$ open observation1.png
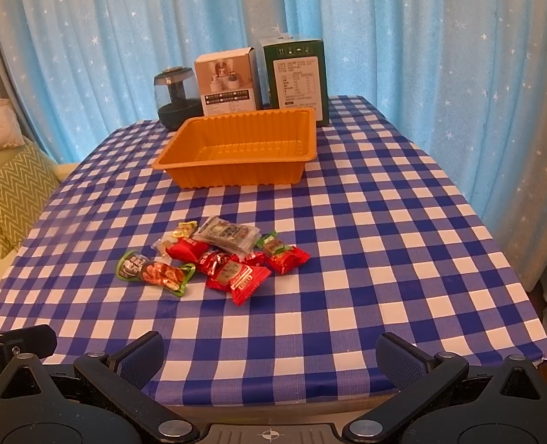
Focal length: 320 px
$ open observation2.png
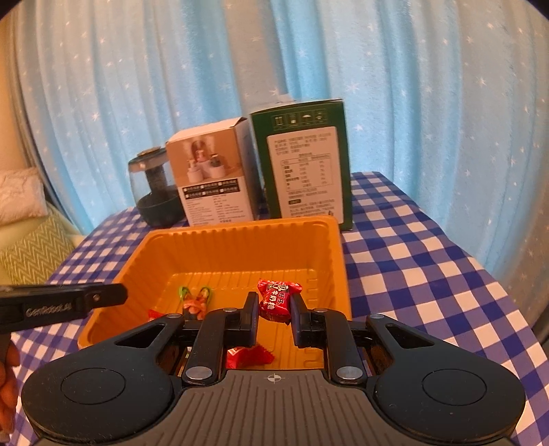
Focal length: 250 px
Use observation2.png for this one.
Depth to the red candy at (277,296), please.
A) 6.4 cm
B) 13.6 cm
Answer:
B
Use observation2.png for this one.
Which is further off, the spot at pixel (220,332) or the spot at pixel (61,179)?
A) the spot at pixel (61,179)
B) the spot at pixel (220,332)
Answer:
A
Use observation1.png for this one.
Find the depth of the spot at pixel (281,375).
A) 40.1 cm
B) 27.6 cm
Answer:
B
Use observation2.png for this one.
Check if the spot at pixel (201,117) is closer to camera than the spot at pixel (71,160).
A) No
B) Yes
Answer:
B
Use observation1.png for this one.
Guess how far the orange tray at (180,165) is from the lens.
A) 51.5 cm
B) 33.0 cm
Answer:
A
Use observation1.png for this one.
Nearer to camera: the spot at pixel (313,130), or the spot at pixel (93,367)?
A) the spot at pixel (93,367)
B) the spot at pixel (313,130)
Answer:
A
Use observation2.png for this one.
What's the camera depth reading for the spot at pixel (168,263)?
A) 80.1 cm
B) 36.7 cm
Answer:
B
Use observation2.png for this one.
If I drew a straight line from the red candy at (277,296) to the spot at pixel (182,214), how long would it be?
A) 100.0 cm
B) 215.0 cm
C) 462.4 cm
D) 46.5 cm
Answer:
D
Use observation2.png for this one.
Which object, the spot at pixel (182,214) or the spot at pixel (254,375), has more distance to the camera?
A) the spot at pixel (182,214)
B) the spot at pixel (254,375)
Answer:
A
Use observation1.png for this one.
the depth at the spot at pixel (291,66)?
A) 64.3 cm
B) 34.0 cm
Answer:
A
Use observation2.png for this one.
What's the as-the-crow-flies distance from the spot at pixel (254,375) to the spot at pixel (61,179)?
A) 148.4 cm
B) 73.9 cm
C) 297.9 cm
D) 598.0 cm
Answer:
A
